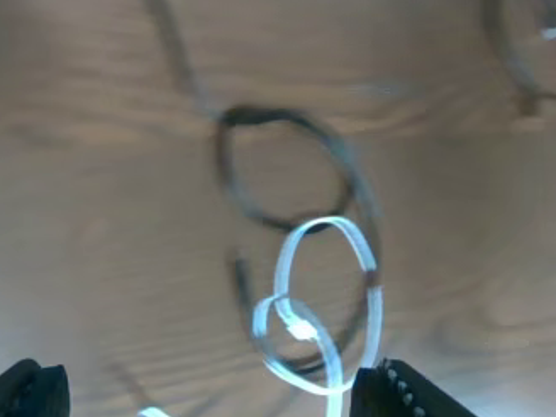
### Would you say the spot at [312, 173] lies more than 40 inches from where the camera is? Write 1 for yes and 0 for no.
0

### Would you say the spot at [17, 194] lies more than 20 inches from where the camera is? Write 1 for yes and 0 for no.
0

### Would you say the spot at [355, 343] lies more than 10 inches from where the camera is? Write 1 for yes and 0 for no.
1

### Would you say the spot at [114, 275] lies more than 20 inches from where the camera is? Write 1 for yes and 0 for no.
0

